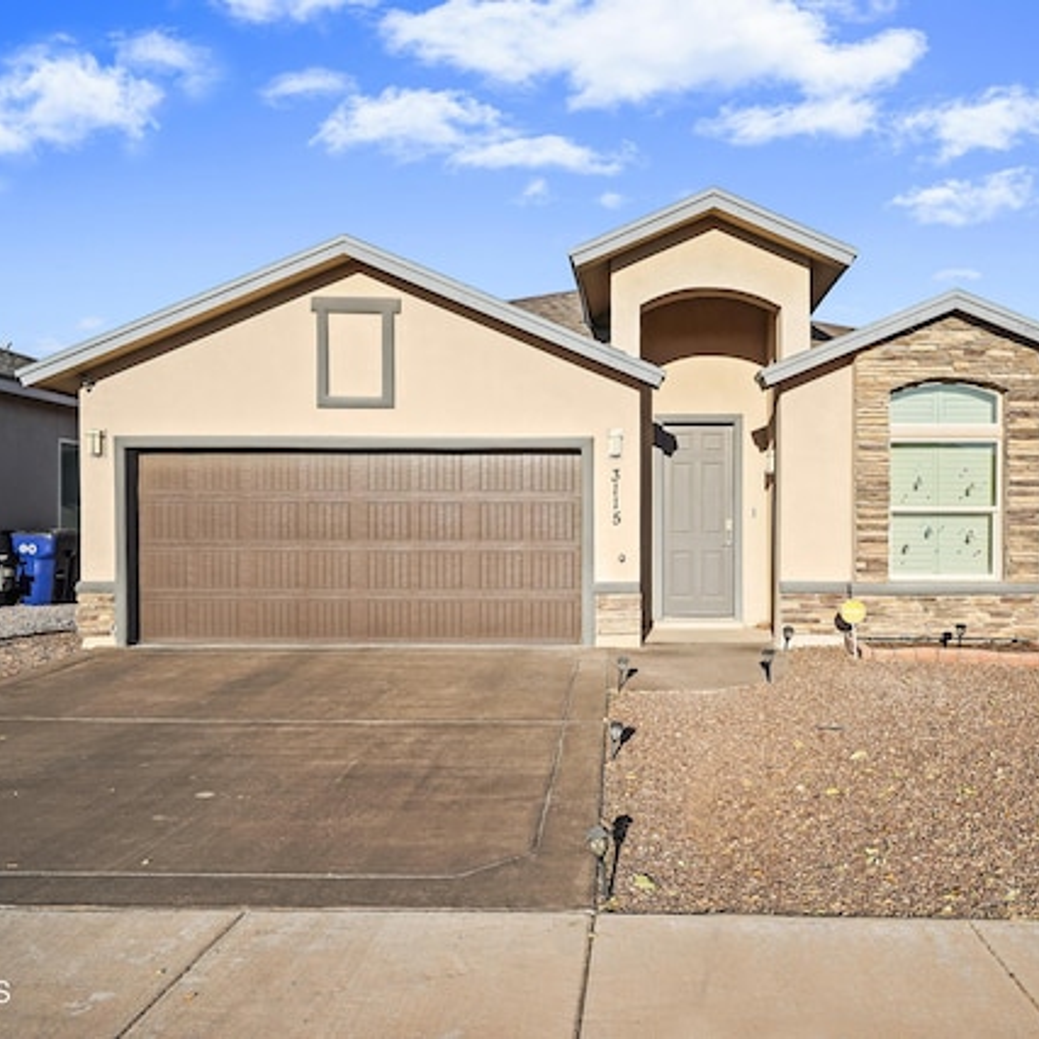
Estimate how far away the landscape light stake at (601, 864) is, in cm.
481.6
